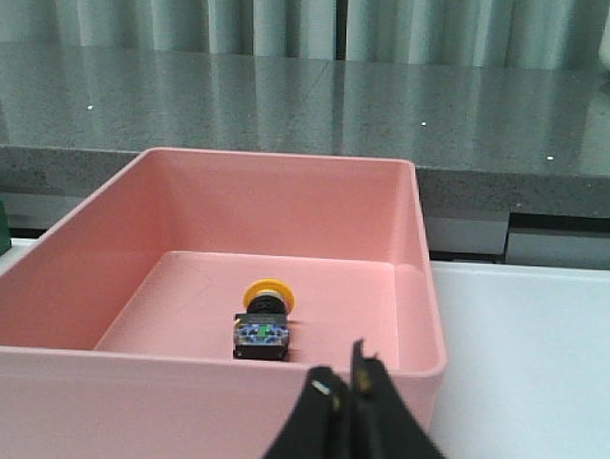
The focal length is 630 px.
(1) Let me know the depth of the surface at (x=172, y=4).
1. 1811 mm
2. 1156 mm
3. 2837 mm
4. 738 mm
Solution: 2.
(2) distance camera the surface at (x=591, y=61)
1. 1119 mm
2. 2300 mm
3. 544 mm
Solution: 1.
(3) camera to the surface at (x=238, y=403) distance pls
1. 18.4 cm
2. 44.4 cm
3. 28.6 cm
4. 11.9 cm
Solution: 3.
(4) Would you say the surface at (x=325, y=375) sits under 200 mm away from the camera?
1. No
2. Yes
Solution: 2.
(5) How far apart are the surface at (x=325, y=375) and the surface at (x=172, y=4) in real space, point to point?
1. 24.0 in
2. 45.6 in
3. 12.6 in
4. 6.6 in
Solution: 2.
